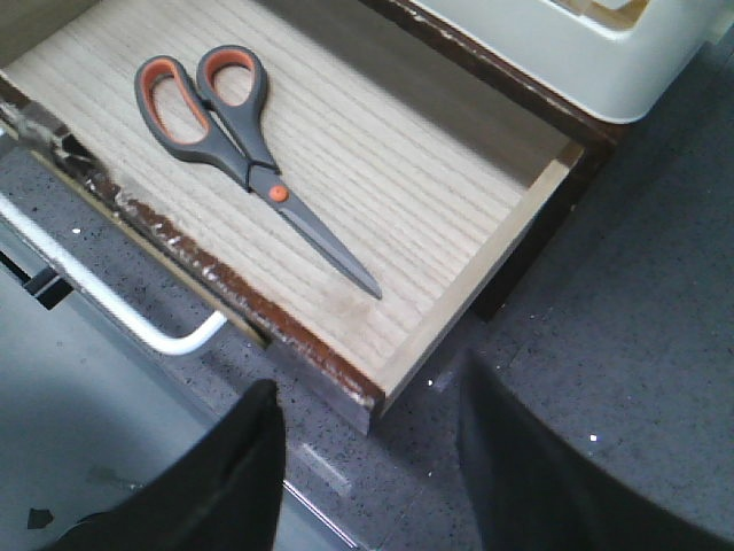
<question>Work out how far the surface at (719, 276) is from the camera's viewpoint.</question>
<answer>44.6 centimetres</answer>
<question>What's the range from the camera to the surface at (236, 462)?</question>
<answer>8.2 centimetres</answer>
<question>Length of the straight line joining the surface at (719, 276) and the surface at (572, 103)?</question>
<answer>29.4 centimetres</answer>
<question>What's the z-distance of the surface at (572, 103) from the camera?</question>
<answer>23.8 centimetres</answer>
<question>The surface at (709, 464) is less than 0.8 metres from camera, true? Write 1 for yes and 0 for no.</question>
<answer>1</answer>
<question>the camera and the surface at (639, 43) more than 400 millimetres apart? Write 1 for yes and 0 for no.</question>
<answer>0</answer>
